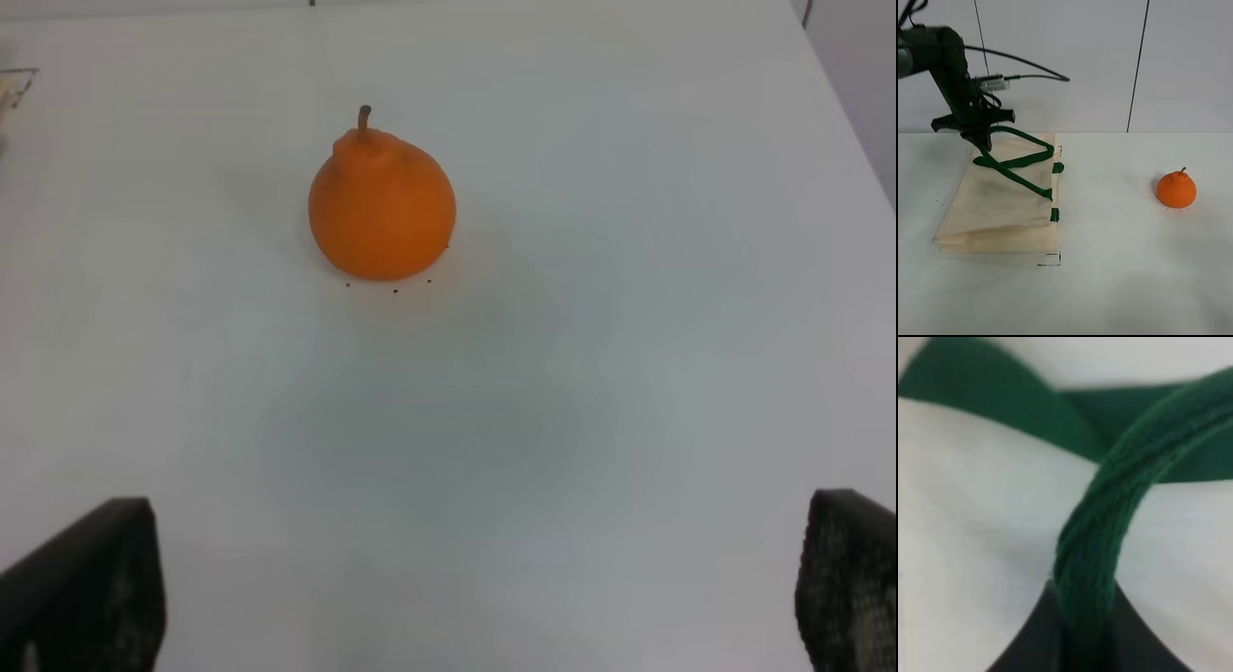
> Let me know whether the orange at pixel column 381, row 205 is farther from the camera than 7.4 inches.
yes
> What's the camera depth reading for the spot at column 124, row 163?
Approximately 23 inches.
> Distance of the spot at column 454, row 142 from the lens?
Roughly 23 inches.
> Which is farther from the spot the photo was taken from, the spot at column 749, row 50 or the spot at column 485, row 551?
the spot at column 749, row 50
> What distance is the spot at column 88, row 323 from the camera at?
Looks like 19 inches.
